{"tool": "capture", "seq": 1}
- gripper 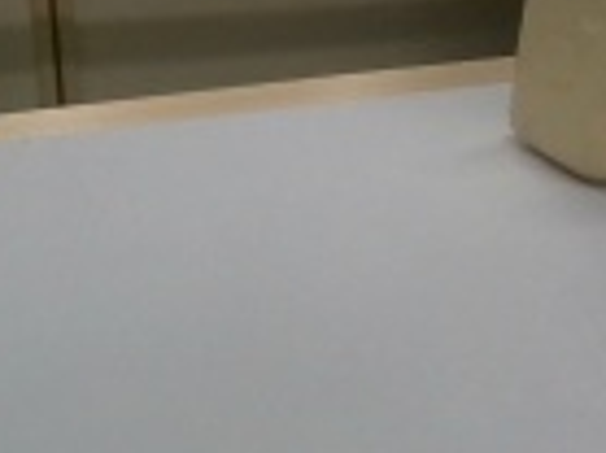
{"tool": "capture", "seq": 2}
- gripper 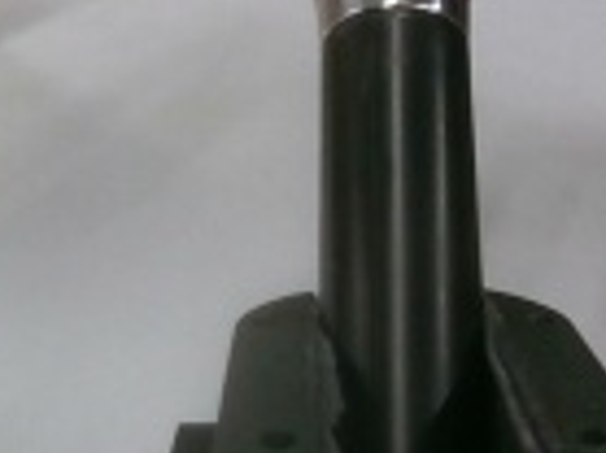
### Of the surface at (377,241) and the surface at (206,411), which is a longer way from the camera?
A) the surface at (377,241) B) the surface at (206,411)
B

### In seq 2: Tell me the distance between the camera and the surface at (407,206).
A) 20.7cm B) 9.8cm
B

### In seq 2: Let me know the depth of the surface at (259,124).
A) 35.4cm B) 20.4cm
A

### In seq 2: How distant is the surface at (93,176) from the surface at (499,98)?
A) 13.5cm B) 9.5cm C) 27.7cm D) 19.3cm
D

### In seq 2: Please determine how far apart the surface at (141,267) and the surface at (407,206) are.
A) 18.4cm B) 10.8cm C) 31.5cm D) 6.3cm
A

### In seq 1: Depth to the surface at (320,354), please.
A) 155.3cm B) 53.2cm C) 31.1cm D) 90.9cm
C

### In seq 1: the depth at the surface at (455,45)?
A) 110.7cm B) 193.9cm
B

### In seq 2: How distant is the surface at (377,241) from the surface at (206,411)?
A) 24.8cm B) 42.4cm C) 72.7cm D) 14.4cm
D

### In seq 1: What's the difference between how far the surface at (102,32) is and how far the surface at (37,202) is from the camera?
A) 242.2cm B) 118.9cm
B

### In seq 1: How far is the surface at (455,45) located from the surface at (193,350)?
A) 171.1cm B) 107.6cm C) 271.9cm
A

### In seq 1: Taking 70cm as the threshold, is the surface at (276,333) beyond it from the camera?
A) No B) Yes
A

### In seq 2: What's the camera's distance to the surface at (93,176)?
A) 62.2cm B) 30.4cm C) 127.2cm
B

